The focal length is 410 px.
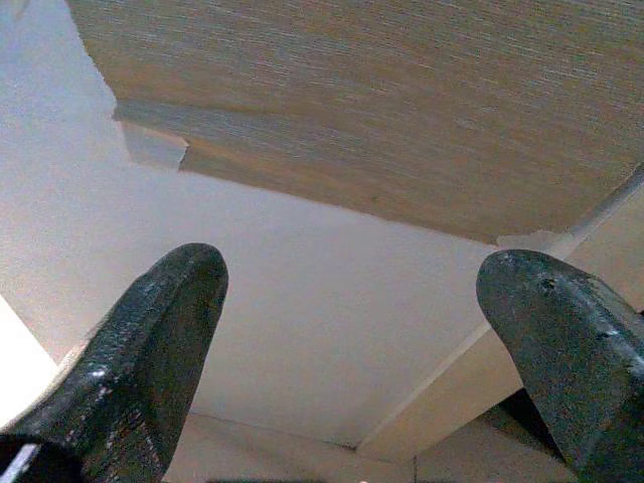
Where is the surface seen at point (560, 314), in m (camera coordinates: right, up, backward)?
(0.043, -0.014, -0.074)

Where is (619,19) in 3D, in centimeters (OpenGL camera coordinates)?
(11.1, 8.1, -15.2)

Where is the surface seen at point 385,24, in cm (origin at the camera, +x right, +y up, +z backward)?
(2.6, 8.6, -16.4)

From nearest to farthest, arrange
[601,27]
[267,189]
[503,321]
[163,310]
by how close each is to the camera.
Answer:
[163,310], [503,321], [601,27], [267,189]

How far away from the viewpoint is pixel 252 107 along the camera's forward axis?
0.210 m

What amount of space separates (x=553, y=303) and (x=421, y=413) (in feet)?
1.723

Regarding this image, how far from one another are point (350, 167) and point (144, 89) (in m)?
0.119

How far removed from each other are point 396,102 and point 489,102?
0.041 metres

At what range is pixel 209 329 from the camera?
93mm

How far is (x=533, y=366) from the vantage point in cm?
8.4

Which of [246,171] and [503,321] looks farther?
[246,171]

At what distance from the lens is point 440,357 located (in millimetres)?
421

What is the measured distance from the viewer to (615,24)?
154 millimetres

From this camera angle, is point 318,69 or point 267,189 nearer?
point 318,69

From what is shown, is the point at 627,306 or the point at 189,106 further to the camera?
the point at 189,106

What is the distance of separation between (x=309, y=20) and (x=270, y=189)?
0.377ft

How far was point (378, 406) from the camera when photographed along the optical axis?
22.20 inches

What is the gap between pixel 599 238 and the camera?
0.248m

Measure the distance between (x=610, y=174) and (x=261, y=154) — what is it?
0.612 feet

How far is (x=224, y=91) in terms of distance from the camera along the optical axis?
0.676 feet

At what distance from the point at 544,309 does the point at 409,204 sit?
0.177 meters

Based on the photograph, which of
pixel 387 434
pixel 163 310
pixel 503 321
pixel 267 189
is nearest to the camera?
pixel 163 310

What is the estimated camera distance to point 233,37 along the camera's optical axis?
0.180 meters
